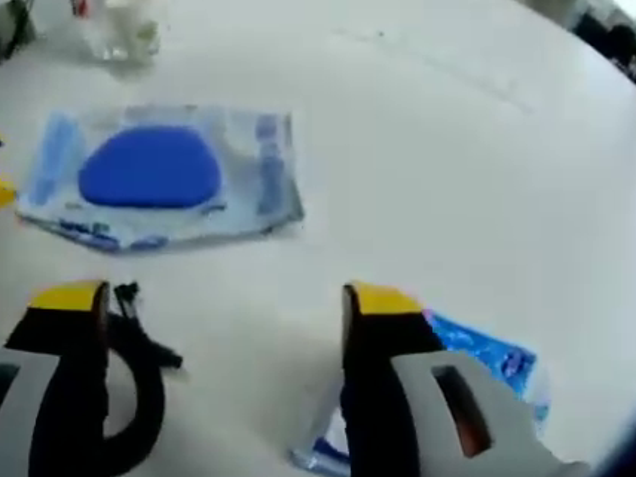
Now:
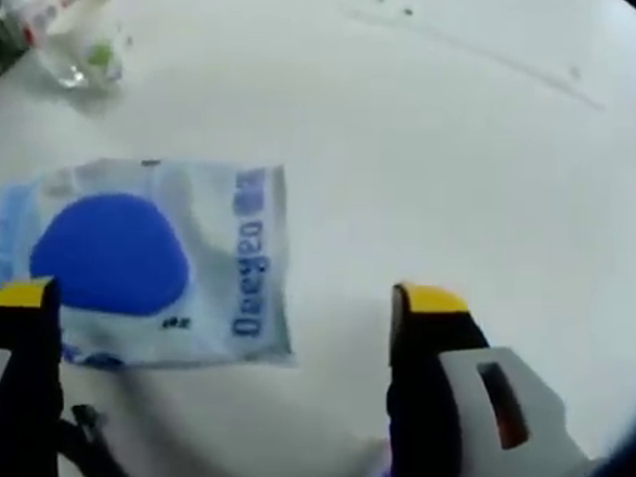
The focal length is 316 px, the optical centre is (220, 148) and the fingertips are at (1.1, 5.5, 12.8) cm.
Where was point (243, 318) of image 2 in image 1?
[265, 203]
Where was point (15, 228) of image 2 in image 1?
[59, 154]
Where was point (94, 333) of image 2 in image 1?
[138, 225]
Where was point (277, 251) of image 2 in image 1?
[288, 160]
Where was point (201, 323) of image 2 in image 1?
[231, 209]
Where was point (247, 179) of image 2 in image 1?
[265, 118]
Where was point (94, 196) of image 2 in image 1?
[139, 128]
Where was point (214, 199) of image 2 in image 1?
[241, 130]
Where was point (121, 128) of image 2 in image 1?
[158, 88]
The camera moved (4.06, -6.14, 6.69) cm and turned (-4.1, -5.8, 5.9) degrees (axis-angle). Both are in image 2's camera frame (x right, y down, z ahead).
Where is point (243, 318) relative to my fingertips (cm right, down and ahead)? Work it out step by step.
Match in image 1: (265, 203)
Lens distortion: too large to triangulate
Depth by eye: about 12.9 cm
Right of the camera: about 1.0 cm
Down from the camera: about 7.8 cm
Offset = (right, down, depth) - fingertips = (1.0, 7.8, 12.9) - (1.1, 5.5, 12.8) = (-0.1, 2.3, 0.1) cm
Would the fingertips close on that exact spot? no
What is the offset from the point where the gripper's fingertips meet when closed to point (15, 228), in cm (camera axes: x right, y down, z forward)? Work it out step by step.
Match in image 1: (59, 154)
Lens distortion: too large to triangulate
Depth by eye: about 19.8 cm
Right of the camera: about -15.6 cm
Down from the camera: about 6.1 cm
Offset = (right, down, depth) - fingertips = (-15.6, 6.1, 19.8) - (1.1, 5.5, 12.8) = (-16.7, 0.6, 7.0) cm
Would the fingertips close on that exact spot? no
